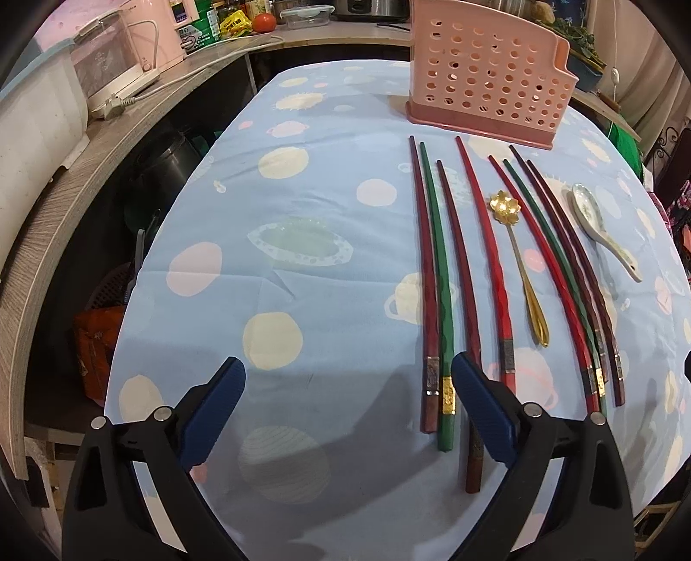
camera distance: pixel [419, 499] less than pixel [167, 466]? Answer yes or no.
No.
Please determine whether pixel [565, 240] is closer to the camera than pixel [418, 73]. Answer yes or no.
Yes.
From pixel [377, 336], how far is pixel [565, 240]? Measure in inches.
6.7
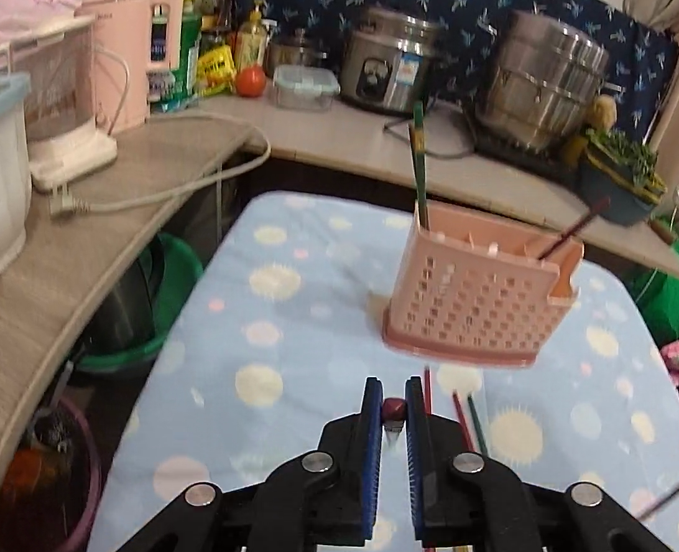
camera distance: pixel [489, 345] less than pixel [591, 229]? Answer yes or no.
Yes.
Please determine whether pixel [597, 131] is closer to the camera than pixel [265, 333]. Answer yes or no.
No.
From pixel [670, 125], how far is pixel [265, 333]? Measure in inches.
50.3
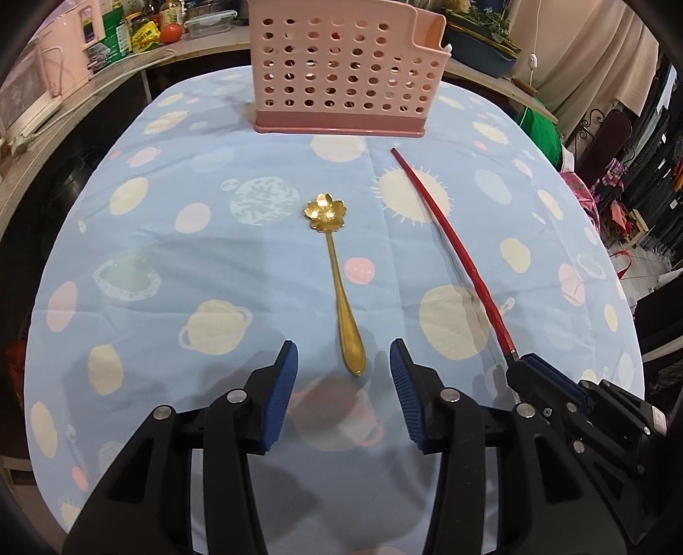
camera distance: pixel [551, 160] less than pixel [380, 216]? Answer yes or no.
No.
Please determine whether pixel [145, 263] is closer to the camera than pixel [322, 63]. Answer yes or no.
Yes.
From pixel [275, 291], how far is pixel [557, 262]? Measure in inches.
9.9
